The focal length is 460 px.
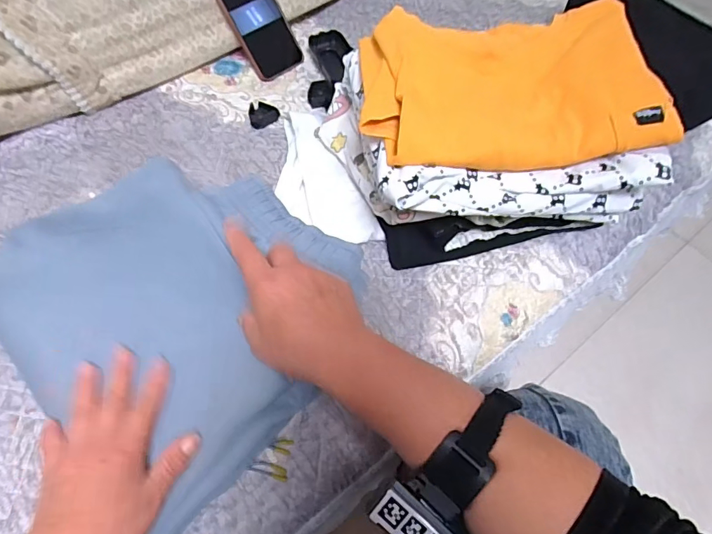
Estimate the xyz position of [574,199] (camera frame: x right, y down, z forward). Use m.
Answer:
(0.204, -0.063, 0.430)

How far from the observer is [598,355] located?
0.85 metres

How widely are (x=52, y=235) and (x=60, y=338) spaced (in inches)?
3.94

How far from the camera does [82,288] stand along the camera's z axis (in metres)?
0.43

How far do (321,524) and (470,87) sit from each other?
43.7 centimetres

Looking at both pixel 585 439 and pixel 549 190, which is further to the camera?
pixel 549 190

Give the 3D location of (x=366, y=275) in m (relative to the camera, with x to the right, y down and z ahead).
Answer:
(0.011, 0.009, 0.489)

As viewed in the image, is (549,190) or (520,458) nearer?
(520,458)

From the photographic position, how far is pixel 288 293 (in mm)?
346

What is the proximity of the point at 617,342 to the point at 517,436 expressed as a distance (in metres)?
0.69

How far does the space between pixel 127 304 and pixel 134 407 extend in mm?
95

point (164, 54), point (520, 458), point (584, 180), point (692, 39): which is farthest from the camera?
point (164, 54)

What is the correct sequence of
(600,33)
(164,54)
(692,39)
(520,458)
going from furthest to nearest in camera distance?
(164,54) > (692,39) > (600,33) > (520,458)

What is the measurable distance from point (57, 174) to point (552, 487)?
2.027ft

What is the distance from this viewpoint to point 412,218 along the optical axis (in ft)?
1.51

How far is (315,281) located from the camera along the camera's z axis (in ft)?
1.18

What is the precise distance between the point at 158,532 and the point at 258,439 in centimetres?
10.1

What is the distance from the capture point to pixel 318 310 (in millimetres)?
343

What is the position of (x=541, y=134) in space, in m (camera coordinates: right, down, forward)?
(0.171, -0.121, 0.424)

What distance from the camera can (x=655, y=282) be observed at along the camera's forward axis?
86.4 centimetres

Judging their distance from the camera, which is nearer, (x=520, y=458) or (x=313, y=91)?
(x=520, y=458)

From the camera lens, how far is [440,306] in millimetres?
471

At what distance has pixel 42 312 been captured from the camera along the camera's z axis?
429 mm
